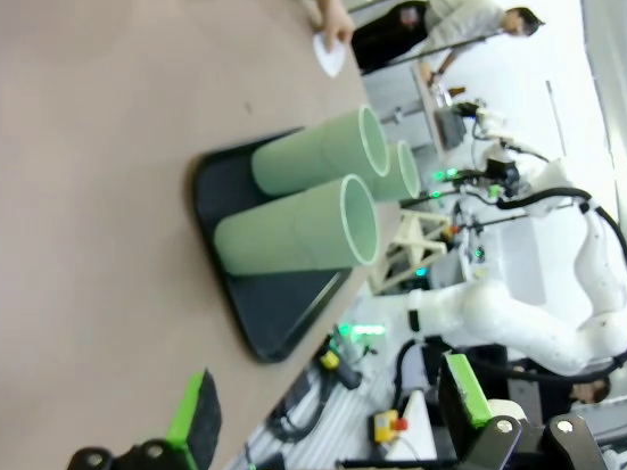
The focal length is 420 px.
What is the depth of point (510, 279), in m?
2.19
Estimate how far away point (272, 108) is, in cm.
60.8
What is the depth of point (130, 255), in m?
0.35
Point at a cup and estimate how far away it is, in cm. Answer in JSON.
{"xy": [332, 149], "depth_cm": 46.3}
